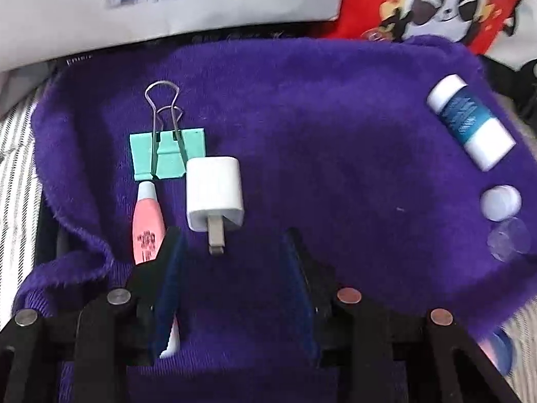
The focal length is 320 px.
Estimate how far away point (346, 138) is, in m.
0.20
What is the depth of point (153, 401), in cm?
10.8
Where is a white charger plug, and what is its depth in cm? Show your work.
Pixel: (215, 196)
Edges: (214, 157), (216, 254)
Apparent size = √((216 − 214)² + (254 − 157)²) = 97 px
True size ≈ 4.7 cm
Depth = focal length × true size / apparent size = 320 × 4.7 / 97 = 15.5 cm
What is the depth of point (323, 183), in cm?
17.9
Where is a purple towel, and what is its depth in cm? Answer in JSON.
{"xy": [315, 128], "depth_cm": 20.2}
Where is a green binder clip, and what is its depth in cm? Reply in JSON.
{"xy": [168, 151], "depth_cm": 17.0}
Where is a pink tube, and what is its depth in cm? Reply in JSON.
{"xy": [147, 228], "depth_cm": 14.7}
